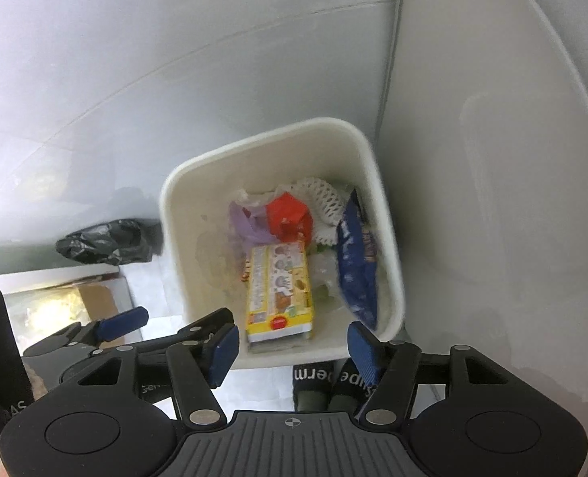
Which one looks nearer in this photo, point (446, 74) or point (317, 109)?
point (446, 74)

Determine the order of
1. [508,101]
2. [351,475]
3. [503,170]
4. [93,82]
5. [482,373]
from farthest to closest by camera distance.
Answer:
[93,82] → [503,170] → [508,101] → [482,373] → [351,475]

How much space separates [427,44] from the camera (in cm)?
15.5

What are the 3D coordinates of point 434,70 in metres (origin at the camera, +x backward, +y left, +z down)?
(-0.164, -0.093, -0.114)

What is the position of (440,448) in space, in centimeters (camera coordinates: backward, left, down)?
(-4.2, -2.8, 3.9)

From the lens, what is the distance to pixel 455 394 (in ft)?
0.19

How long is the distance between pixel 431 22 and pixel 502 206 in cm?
11.9

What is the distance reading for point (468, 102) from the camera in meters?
0.14

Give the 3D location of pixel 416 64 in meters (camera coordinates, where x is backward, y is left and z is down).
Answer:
(-0.187, -0.091, -0.132)

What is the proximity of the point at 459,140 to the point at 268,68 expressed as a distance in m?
0.15

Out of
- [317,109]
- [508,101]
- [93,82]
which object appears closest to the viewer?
[508,101]

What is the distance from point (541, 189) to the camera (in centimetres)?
10.0

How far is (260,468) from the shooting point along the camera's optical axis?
0.134 feet

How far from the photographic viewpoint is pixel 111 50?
0.474 feet

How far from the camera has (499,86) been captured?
105mm

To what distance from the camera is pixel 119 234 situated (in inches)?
24.26

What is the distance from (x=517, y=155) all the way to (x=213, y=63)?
0.21m

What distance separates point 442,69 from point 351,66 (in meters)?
0.09

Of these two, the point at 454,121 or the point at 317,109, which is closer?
the point at 454,121

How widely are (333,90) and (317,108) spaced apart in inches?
1.32

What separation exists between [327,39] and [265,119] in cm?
13.0

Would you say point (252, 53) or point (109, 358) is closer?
point (109, 358)

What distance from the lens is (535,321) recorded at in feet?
0.40
